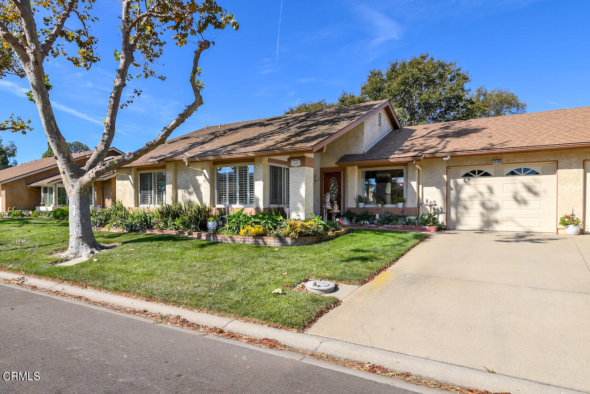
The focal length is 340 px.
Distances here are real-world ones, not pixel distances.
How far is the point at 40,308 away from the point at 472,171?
1308cm

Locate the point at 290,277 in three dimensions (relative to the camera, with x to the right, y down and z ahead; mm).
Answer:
(-91, 1519, 6480)

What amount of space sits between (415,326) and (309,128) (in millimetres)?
10073

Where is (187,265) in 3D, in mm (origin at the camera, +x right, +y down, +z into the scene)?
(-2429, 1540, 7766)

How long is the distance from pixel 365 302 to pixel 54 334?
14.0ft

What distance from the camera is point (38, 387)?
123 inches

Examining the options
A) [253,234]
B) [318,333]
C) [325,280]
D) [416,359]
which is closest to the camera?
[416,359]

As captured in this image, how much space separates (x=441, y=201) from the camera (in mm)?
13078

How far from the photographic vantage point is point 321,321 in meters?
4.69

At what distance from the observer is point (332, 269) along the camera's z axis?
6918 millimetres

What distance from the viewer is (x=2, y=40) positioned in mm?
11758

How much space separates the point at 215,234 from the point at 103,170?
12.0 ft

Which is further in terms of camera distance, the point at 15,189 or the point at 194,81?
the point at 15,189

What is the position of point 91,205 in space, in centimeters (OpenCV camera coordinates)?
(-1457, 60, 2469)

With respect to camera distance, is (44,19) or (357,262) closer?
(357,262)

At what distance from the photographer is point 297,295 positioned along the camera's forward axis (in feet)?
18.2

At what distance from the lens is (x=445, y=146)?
13.2m

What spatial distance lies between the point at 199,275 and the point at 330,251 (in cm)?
329

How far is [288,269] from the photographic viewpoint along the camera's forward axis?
7.08 m

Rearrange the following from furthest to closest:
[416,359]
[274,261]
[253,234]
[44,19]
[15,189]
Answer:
1. [15,189]
2. [44,19]
3. [253,234]
4. [274,261]
5. [416,359]

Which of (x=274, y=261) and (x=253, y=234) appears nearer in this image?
(x=274, y=261)

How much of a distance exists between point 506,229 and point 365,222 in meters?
4.91

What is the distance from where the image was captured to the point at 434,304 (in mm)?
5137
